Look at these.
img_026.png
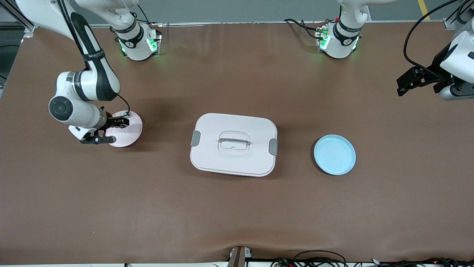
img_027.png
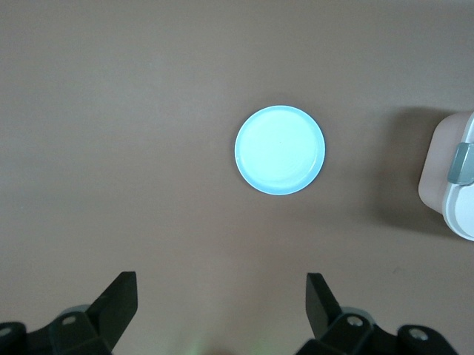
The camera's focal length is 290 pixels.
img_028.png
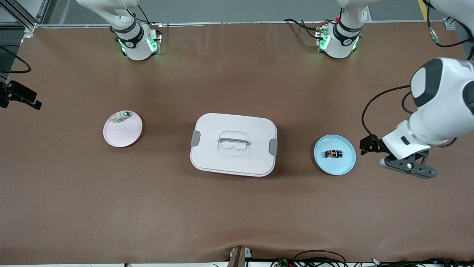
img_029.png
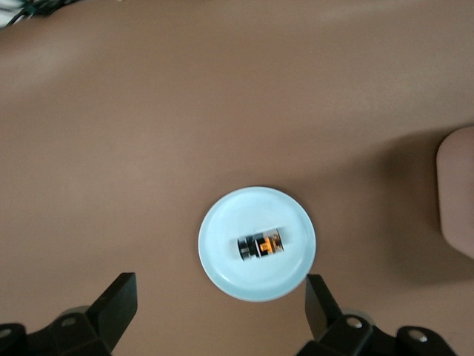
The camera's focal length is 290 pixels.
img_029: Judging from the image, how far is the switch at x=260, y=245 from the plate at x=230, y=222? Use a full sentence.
A straight line from the switch at x=260, y=245 to the plate at x=230, y=222 would be 6.1 cm long.
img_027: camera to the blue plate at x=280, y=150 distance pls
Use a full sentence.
The estimated depth of the blue plate at x=280, y=150 from the camera is 60.7 cm.
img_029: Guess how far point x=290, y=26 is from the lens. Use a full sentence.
The estimated depth of point x=290, y=26 from the camera is 43.6 cm.
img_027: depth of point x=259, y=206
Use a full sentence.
Judging by eye, point x=259, y=206 is 63.6 cm from the camera.
